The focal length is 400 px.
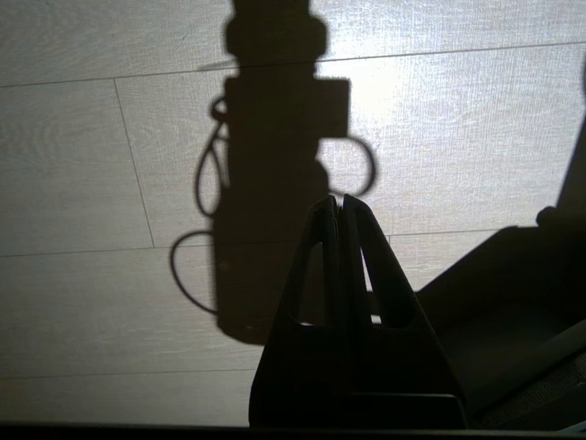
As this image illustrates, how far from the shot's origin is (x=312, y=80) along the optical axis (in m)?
0.407

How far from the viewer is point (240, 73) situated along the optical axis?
1.338ft

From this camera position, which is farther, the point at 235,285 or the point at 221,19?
the point at 235,285

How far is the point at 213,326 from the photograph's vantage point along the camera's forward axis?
53.7 centimetres

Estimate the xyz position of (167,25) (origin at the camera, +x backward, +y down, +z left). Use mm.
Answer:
(-395, -191, 123)

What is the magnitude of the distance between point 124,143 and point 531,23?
43.3 centimetres

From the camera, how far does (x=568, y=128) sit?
1.344ft

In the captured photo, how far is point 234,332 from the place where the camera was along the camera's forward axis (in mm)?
539

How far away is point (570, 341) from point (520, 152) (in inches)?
8.29

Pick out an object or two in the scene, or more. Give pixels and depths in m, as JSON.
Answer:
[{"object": "pale plank floor", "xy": [64, 184], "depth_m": 0.468}]

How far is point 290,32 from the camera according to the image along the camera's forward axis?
39.1cm

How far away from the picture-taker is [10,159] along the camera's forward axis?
1.512 feet

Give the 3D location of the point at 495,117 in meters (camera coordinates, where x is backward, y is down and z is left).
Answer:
(-0.411, -0.107, -0.213)

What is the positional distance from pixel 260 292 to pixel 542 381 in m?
0.317

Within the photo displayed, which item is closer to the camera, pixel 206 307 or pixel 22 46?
pixel 22 46

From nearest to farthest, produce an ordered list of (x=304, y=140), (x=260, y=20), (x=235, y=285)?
(x=260, y=20)
(x=304, y=140)
(x=235, y=285)

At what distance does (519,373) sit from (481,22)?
319 millimetres

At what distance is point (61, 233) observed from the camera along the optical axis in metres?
0.495
